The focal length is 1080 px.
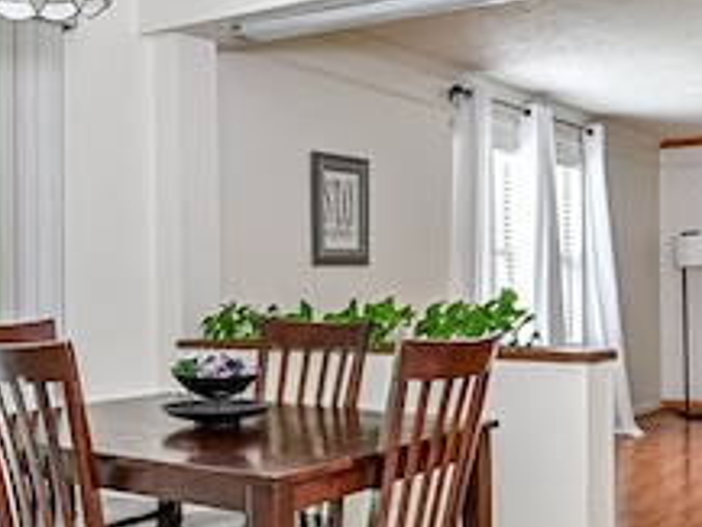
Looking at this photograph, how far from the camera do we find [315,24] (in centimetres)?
411

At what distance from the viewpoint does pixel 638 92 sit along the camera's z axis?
23.4 ft

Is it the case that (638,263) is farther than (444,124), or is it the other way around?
(638,263)

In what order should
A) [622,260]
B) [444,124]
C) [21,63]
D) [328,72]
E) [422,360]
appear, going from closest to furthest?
[422,360]
[21,63]
[328,72]
[444,124]
[622,260]

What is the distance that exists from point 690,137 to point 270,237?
5310 millimetres

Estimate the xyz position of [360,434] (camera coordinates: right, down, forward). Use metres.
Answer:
(0.02, 0.42, 2.58)

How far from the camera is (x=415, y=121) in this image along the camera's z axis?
6179mm

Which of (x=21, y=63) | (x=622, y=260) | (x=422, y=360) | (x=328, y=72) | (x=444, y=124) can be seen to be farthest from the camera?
(x=622, y=260)

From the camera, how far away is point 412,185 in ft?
20.1

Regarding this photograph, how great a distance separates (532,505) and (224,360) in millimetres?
1096

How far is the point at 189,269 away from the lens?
171 inches

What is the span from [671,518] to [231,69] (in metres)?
2.92

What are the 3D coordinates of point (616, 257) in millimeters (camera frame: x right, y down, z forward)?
(2098, -36, 8547)

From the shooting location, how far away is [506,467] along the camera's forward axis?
11.1 ft

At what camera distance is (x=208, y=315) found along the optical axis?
4.44m

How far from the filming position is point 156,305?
4.25 m

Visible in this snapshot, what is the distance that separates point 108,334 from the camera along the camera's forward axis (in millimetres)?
4033

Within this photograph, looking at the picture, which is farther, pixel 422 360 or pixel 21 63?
pixel 21 63

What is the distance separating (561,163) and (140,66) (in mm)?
4090

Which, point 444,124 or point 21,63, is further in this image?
point 444,124

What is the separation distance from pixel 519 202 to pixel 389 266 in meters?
1.52

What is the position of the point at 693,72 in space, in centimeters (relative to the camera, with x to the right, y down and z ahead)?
(204, -112, 654)

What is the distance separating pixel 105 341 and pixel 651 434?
5.16 meters
